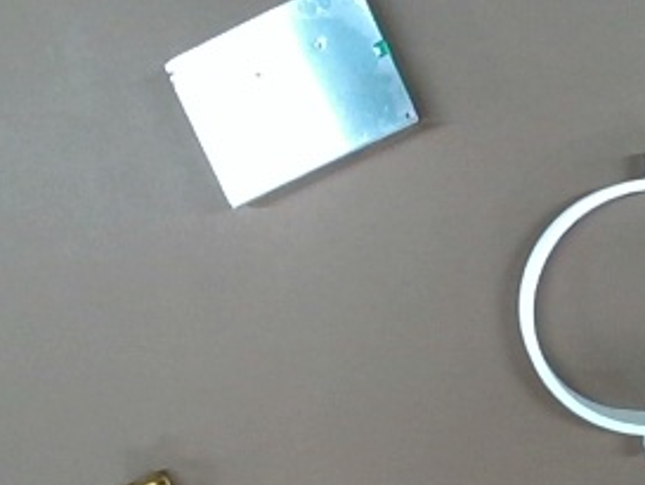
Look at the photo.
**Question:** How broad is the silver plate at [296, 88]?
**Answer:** 12.9 centimeters

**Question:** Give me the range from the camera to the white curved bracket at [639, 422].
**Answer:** 60.0 centimeters

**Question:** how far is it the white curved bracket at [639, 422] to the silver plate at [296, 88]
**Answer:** 30.7 centimeters

